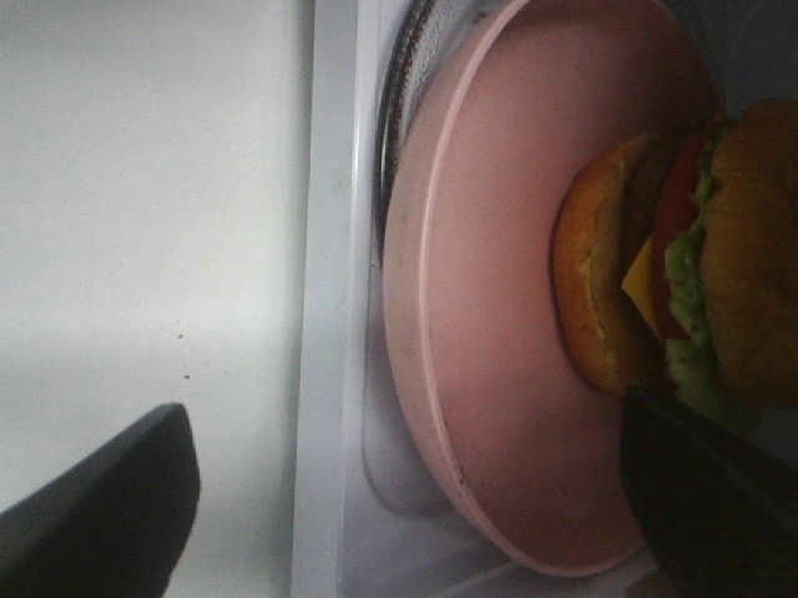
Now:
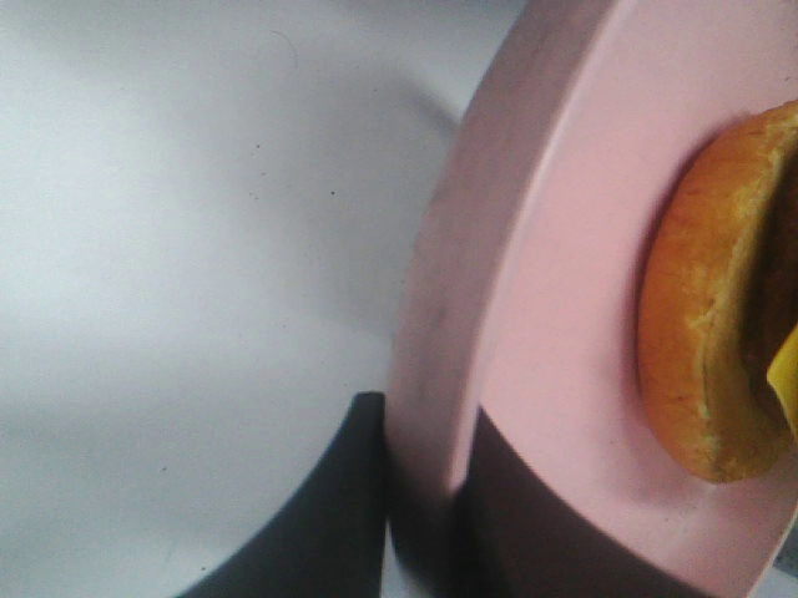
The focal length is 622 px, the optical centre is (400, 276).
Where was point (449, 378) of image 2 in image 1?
moved
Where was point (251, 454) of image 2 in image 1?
out of view
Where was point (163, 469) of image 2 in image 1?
out of view
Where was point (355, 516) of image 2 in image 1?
on the gripper
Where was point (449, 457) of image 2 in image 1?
moved
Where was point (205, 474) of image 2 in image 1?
out of view
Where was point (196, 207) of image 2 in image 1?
out of view
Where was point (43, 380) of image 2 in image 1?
out of view
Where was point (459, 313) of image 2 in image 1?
moved
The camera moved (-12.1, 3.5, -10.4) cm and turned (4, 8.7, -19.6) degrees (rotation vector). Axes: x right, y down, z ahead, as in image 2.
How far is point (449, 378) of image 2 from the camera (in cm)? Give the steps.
Same point in image 1: it moved, so can't triangulate
Estimated depth ≈ 7.8 cm
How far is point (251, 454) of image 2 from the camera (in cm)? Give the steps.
Same point in image 1: out of view, so can't triangulate
Estimated depth ≈ 25.1 cm
